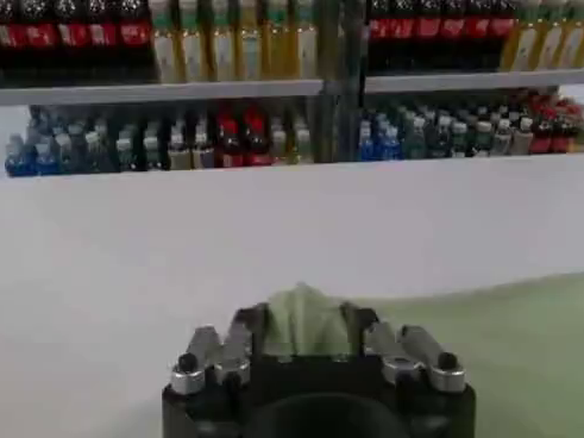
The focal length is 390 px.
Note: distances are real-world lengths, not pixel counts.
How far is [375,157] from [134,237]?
3.257 ft

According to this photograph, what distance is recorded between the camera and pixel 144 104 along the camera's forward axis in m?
1.24

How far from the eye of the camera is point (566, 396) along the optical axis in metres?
0.20

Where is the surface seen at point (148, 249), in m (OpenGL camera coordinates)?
(-0.108, -0.023, -0.290)

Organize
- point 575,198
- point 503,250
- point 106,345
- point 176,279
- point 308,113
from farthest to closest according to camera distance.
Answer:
point 308,113 > point 575,198 > point 503,250 > point 176,279 > point 106,345

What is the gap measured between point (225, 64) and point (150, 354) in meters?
0.94

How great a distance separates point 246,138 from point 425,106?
594 mm

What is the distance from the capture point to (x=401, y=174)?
1.352ft

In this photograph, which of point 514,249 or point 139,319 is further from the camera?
point 514,249

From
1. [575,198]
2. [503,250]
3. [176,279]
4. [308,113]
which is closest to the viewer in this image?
[176,279]

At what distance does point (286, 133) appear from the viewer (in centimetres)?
117.6

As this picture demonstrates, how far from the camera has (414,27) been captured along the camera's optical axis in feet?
3.48

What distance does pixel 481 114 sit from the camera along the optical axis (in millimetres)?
1298

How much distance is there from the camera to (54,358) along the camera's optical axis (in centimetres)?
20.4

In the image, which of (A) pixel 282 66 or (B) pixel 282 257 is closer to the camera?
(B) pixel 282 257

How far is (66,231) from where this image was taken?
0.31 metres

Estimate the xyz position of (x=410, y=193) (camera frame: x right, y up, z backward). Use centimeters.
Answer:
(11.3, 2.4, -37.6)

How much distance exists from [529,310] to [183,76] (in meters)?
0.98

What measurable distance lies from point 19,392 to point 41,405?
1.6cm

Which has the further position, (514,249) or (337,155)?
(337,155)

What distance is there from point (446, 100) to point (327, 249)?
1.27 m

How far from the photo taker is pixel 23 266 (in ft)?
0.88

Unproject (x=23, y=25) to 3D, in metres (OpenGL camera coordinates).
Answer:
(-0.632, 0.454, -0.903)
